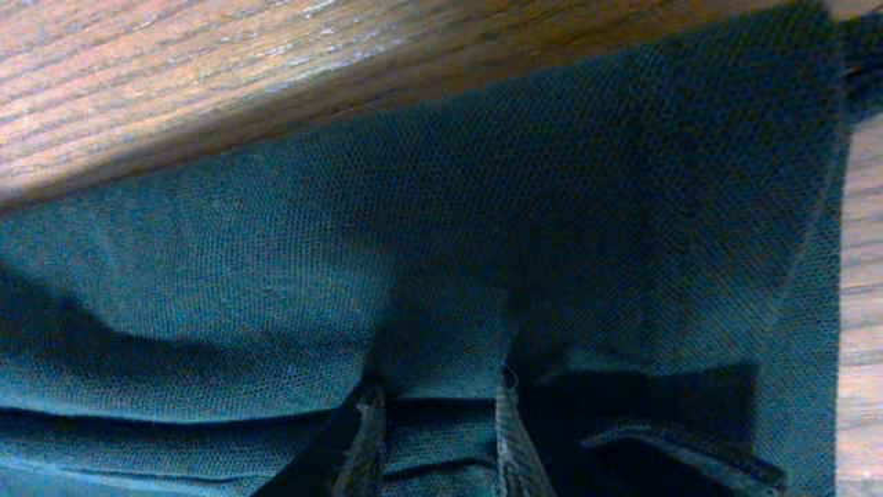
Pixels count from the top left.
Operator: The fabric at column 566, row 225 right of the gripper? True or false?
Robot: true
